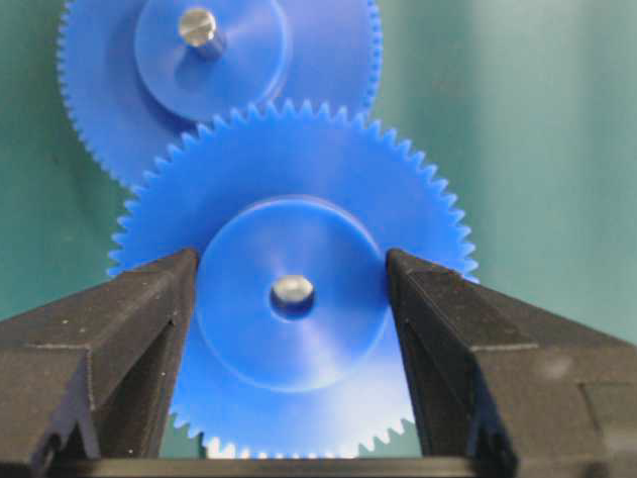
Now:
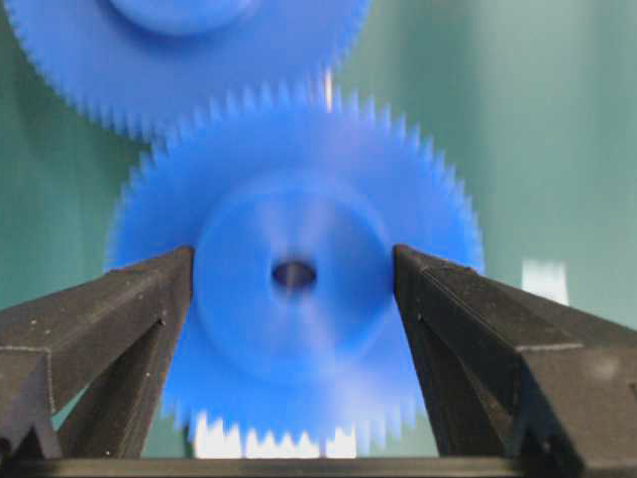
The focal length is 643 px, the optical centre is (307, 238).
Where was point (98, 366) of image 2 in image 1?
on the gripper
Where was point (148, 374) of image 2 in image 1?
moved
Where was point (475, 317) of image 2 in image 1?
on the gripper
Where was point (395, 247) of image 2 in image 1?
moved
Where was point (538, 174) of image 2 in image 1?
hidden
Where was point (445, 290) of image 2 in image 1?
on the gripper
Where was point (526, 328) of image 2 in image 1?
on the gripper
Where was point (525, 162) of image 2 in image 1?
hidden
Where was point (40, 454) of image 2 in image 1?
on the gripper
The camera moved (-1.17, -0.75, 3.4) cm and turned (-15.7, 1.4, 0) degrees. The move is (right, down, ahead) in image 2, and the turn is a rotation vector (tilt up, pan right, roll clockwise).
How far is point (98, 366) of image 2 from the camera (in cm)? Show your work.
Match in image 1: it moves with the camera, so can't triangulate
Depth: about 11.0 cm
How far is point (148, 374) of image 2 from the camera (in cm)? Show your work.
Match in image 1: it moved, so can't triangulate
Depth: about 13.8 cm
